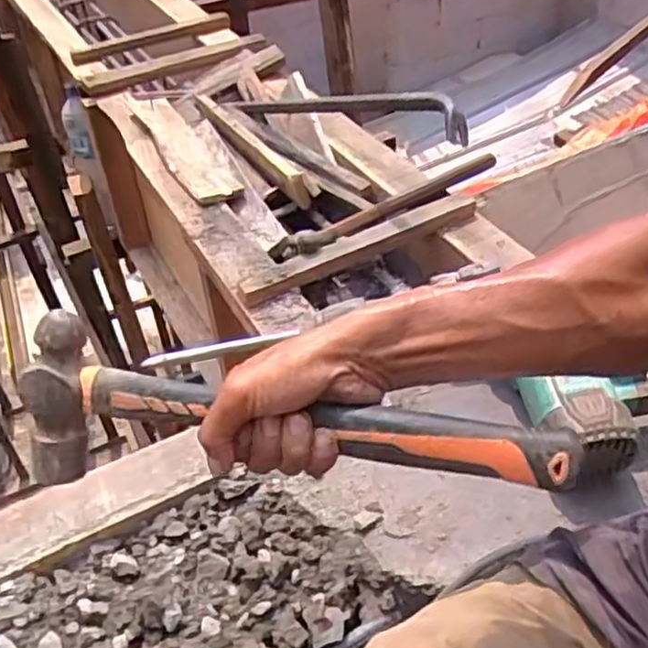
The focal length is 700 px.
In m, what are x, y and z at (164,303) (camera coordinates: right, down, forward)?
(-0.307, -0.040, 1.354)

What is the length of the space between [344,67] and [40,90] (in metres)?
0.80

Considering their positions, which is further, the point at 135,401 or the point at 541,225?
the point at 541,225

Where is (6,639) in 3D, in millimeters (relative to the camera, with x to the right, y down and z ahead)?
(-247, 246, 554)

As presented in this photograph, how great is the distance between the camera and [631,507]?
598 mm

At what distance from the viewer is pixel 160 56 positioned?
51.24 inches

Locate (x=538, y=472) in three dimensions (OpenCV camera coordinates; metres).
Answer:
(0.129, 0.089, 0.420)

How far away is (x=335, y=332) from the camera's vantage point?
435 millimetres

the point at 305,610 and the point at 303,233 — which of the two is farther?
the point at 303,233

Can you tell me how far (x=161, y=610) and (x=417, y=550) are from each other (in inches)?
8.45

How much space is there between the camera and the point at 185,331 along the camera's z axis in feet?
4.34

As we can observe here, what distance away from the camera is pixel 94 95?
1.23 meters

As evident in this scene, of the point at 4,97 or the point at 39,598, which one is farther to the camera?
the point at 4,97

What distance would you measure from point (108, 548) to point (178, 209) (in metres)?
0.51

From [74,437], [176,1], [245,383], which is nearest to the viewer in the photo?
[245,383]

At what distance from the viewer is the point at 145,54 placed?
1.32 meters

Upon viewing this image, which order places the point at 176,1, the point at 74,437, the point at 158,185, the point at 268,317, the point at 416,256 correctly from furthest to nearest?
the point at 176,1
the point at 158,185
the point at 416,256
the point at 268,317
the point at 74,437

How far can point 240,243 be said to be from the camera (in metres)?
0.89

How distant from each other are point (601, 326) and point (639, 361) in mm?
37

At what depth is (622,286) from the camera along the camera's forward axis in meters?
0.41

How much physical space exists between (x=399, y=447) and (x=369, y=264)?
0.47m

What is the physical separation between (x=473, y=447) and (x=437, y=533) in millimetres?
205

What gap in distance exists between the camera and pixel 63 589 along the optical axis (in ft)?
1.91
